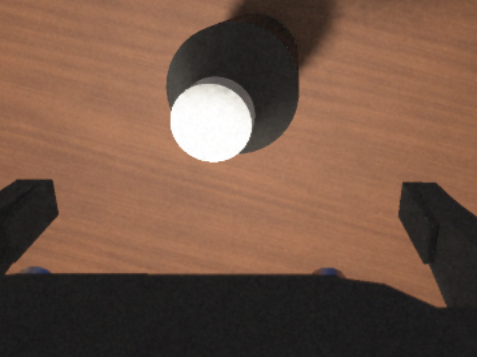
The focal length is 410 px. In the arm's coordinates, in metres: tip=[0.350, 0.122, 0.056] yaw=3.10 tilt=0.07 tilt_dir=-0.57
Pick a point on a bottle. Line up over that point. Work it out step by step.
Bottle: at (224, 104)
Where the gripper would land: (255, 119)
Gap right in the picture ≈ -0.009 m
Gap up in the picture ≈ 0.012 m
Picture right, in the arm's axes = (cos(yaw), sin(yaw)) = (cos(3.10), sin(3.10)) = (-0.999, 0.042)
Picture up, in the arm's axes = (-sin(yaw), cos(yaw)) = (-0.042, -0.999)
Move = gap right × picture right + gap up × picture up = -0.009 × (-0.999, 0.042) + 0.012 × (-0.042, -0.999) = (0.008, -0.012) m
Goal = tip + move = (0.350, 0.122) + (0.008, -0.012) = (0.358, 0.110) m
Distance to move = √(0.008² + (-0.012)²) = 0.014 m
Already lined up (within 0.02 m)? 0.014 < 0.02, so yes
